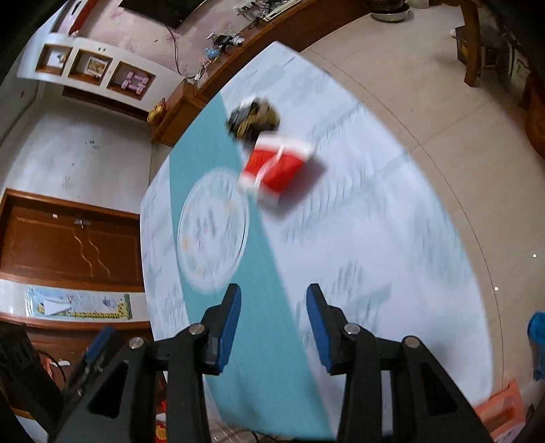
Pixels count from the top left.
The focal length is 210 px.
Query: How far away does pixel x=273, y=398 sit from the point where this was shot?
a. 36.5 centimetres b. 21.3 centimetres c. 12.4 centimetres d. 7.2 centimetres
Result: b
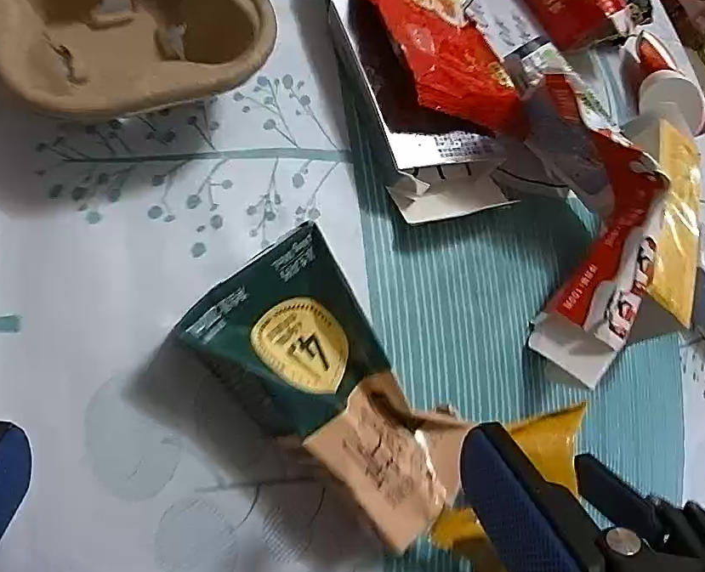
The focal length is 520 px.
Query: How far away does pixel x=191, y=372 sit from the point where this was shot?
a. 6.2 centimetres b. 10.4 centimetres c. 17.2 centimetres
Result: c
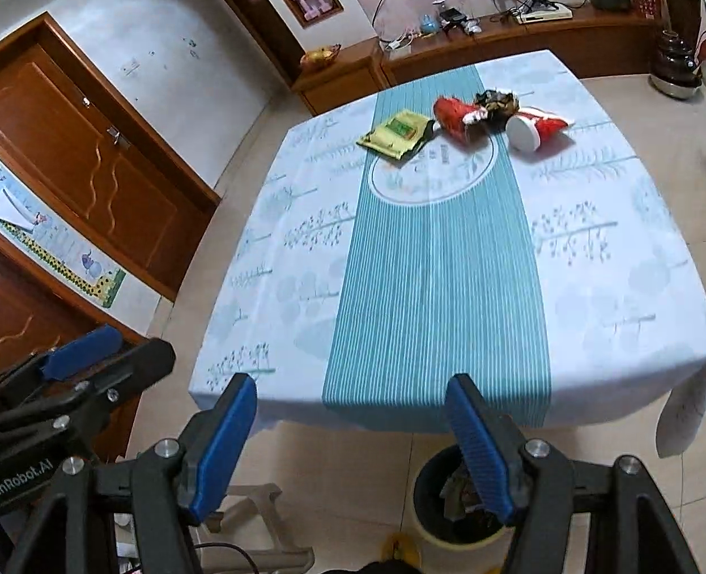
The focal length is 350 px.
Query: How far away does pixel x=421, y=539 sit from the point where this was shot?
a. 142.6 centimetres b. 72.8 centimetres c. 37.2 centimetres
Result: b
